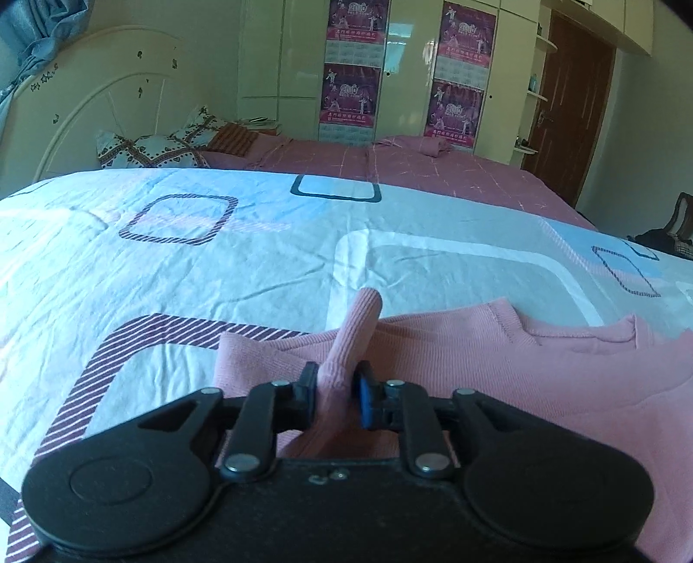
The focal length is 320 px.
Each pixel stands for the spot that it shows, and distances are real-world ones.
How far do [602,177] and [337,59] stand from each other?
2727 millimetres

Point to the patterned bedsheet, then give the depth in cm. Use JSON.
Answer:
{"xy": [217, 269], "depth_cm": 23.3}

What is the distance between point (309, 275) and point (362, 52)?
85.70 inches

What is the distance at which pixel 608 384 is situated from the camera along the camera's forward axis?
16.0cm

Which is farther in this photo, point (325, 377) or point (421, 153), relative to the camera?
point (421, 153)

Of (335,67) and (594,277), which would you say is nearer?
(594,277)

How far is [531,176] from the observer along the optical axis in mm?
1516

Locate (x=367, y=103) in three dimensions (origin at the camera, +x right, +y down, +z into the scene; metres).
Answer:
(0.194, -1.314, 1.939)

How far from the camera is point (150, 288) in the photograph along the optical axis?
0.207 meters

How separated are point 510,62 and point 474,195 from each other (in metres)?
1.551

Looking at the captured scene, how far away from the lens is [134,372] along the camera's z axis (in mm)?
153

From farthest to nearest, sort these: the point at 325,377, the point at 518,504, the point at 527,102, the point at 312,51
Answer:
the point at 527,102
the point at 312,51
the point at 325,377
the point at 518,504

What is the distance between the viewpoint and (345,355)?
0.132 metres

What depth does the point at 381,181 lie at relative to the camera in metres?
1.129

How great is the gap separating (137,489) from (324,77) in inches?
92.25

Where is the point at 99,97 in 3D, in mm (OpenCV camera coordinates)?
(-772, -636, 672)

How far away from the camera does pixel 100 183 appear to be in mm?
348

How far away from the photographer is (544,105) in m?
2.094
